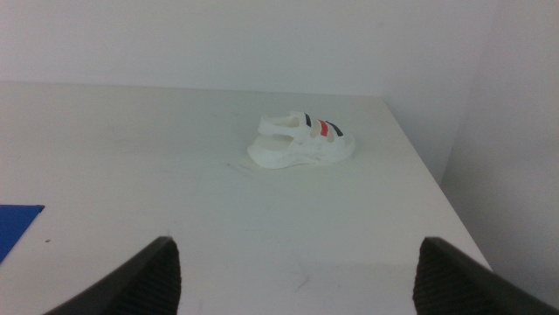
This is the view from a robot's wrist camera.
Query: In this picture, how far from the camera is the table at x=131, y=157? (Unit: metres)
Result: 0.454 m
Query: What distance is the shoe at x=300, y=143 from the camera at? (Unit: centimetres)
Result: 45.1 cm
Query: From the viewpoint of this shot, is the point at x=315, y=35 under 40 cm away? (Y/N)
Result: N
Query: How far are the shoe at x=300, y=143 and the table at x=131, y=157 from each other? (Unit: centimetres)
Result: 19.5 cm
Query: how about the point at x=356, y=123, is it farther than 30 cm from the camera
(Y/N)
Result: Y
